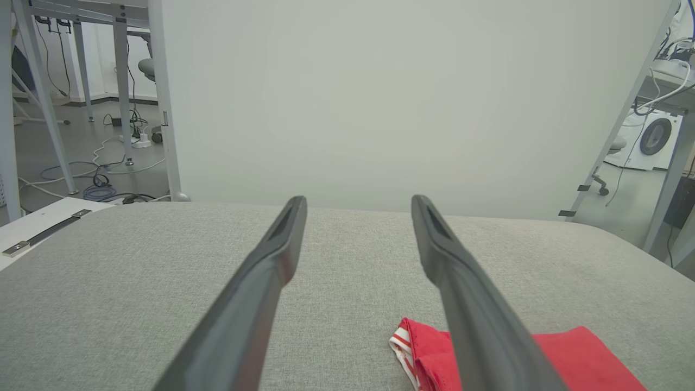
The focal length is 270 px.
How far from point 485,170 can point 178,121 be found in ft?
2.684

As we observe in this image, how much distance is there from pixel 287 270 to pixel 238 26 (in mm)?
636

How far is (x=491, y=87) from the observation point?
650mm

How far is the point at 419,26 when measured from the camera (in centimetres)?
58.1

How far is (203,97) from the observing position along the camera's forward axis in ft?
2.015

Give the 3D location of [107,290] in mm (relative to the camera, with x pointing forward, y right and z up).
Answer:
(270, -253, -112)

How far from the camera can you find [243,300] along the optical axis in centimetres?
6.4

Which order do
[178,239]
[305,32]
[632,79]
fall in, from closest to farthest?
[178,239], [305,32], [632,79]

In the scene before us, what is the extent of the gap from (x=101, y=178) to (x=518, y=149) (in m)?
1.733

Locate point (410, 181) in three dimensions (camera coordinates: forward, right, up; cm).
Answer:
(74.7, 18.0, 1.1)

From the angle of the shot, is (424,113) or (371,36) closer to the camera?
(371,36)

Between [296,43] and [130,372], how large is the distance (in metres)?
0.600

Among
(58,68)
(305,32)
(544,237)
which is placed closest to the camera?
(544,237)

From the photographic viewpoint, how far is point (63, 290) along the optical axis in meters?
0.264

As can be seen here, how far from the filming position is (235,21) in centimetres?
55.3

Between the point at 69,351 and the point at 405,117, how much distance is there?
676mm

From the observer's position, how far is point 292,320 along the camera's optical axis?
264 mm

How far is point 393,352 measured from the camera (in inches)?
9.74

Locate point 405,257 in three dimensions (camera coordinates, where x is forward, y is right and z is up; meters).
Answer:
(0.375, 0.084, -0.102)

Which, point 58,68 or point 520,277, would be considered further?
point 58,68

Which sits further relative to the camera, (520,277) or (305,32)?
(305,32)

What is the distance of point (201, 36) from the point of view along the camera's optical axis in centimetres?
56.0

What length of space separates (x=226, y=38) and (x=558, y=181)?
3.213 ft
